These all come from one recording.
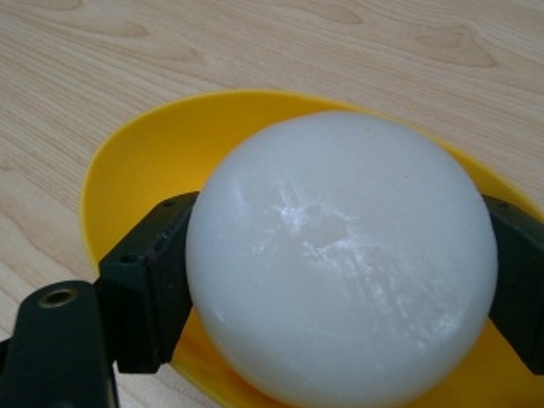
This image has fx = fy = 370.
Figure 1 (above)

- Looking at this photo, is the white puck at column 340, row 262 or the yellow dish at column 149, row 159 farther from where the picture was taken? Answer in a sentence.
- Comparing how far the white puck at column 340, row 262 and the yellow dish at column 149, row 159 are from the camera, the farther is the yellow dish.
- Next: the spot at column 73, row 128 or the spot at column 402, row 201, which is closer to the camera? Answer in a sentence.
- The nearer to the camera, of the spot at column 73, row 128 and the spot at column 402, row 201, is the spot at column 402, row 201.
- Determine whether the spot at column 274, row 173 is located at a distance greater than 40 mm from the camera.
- yes
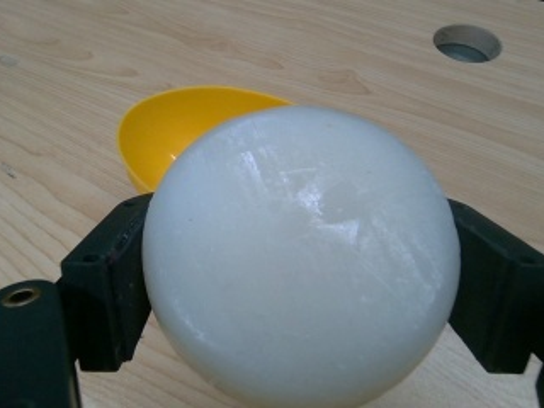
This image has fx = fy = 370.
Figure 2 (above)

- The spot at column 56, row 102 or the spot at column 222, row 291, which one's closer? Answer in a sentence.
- Comparing how far the spot at column 222, row 291 and the spot at column 56, row 102 are from the camera, the nearer is the spot at column 222, row 291.
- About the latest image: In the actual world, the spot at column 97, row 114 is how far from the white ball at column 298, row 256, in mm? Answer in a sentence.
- The white ball at column 298, row 256 lies at a distance from the spot at column 97, row 114 of about 238 mm.
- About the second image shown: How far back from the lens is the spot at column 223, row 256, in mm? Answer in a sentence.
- Seen from the camera, the spot at column 223, row 256 lies at a depth of 71 mm.
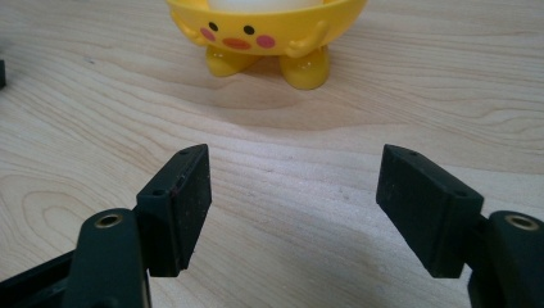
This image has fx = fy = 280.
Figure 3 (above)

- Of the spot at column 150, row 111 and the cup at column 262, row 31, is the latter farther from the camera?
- no
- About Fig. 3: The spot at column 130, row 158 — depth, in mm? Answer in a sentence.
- The spot at column 130, row 158 lies at roughly 170 mm from the camera.
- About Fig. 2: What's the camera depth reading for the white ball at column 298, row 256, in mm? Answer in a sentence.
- Relative to the camera, the white ball at column 298, row 256 sits at a depth of 71 mm.
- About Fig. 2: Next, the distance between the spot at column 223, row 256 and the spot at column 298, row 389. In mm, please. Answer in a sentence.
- As the crow flies, the spot at column 223, row 256 to the spot at column 298, row 389 is 28 mm.
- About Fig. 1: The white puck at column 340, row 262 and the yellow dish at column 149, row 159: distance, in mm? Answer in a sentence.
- The yellow dish at column 149, row 159 lies at a distance from the white puck at column 340, row 262 of about 69 mm.
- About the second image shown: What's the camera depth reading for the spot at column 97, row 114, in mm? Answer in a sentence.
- The distance from the camera to the spot at column 97, row 114 is 256 mm.
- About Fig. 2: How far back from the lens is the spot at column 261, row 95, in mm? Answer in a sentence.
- The camera depth at the spot at column 261, row 95 is 179 mm.
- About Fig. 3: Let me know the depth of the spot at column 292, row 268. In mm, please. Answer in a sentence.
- In camera coordinates, the spot at column 292, row 268 has a depth of 121 mm.
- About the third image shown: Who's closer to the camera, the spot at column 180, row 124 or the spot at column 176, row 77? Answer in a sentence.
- Comparing the spot at column 180, row 124 with the spot at column 176, row 77, the nearer to the camera is the spot at column 180, row 124.
